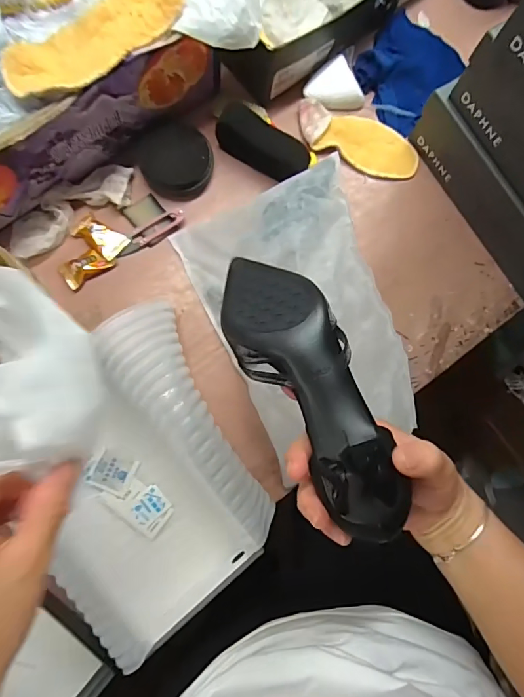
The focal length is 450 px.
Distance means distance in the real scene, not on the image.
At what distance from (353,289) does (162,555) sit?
37.8cm

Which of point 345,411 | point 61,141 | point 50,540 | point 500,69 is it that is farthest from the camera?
point 61,141

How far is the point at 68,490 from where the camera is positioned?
0.876 ft

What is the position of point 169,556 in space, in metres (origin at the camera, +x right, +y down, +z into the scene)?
(-0.106, 0.239, 0.511)

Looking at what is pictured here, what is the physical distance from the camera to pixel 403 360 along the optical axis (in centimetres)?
53.5

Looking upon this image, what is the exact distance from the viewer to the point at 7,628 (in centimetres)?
23.0

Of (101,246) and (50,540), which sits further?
(101,246)

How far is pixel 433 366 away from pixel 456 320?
0.239ft

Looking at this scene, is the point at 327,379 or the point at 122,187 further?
the point at 122,187

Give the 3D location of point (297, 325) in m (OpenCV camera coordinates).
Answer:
(0.024, -0.015, 0.303)

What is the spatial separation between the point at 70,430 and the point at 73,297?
1.180 ft

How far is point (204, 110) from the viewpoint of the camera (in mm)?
615

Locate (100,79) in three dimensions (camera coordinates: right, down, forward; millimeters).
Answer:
(-163, -271, 464)

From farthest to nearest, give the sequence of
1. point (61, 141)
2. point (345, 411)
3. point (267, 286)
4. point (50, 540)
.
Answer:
1. point (61, 141)
2. point (267, 286)
3. point (345, 411)
4. point (50, 540)

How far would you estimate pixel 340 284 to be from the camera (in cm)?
51.8

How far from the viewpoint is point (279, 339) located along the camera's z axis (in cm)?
30.5

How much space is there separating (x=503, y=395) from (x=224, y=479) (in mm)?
683

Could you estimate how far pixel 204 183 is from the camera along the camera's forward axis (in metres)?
0.605

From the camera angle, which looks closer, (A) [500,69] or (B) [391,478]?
(B) [391,478]

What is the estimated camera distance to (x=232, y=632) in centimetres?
49.2

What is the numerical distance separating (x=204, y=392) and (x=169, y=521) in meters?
0.159

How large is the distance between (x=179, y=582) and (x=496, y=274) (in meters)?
0.566

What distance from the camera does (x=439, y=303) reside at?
0.605 metres
